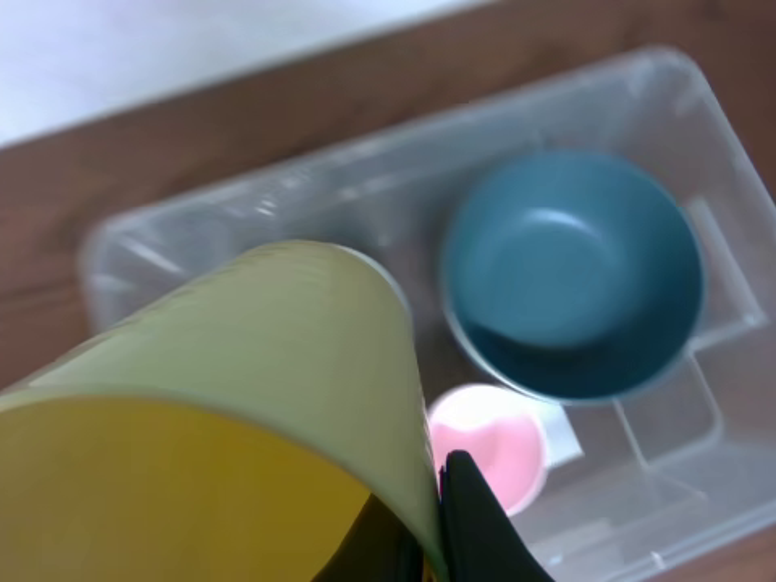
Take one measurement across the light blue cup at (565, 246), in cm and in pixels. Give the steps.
Actual span ~ 16.2 cm
Edges: (547, 153), (596, 398)
Span in the image = sqrt((596 - 547)**2 + (398 - 153)**2) = 250 px
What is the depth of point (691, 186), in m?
0.36
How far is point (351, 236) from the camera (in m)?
0.41
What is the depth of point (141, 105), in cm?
46.1
